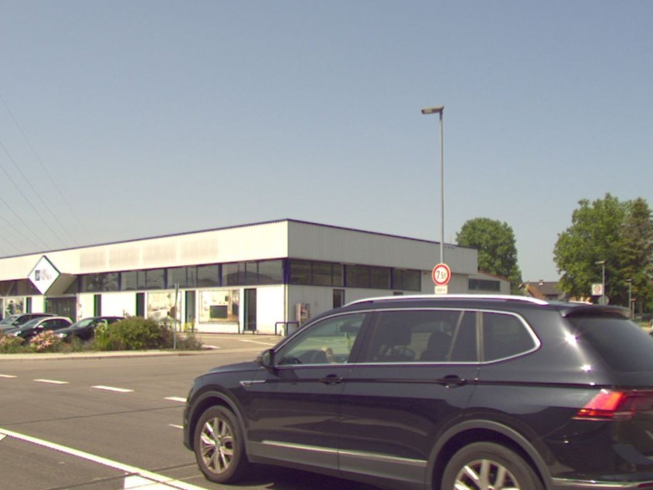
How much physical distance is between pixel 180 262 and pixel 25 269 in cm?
2298

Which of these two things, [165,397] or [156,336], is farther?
[156,336]

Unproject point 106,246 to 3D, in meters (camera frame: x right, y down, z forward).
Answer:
(-16.74, 0.16, 51.28)

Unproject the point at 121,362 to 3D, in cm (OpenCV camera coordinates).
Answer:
(-705, 393, 2283)

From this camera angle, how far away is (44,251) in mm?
58024

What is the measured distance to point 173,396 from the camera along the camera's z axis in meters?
12.3

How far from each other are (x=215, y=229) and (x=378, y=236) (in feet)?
34.9

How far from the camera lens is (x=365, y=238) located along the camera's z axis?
143 ft

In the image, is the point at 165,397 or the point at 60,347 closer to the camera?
the point at 165,397

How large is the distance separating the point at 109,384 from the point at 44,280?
148 ft

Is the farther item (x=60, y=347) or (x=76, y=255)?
(x=76, y=255)

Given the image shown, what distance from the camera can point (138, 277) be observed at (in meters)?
57.7

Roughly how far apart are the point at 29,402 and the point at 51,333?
60.7ft

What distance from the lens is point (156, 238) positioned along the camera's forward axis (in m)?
46.9

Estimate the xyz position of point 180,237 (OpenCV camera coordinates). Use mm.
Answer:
(-9770, -445, 45035)

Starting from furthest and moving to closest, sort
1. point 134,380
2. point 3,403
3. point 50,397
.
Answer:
point 134,380, point 50,397, point 3,403

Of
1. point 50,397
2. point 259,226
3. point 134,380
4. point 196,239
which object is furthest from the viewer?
point 196,239

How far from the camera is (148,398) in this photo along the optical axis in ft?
39.4

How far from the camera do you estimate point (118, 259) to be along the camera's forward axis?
49.9m

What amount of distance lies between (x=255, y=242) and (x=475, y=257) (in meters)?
21.6

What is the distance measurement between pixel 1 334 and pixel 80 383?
16.8 meters

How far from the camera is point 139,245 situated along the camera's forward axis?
4825 cm

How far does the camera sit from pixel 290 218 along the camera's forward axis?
38.5 metres
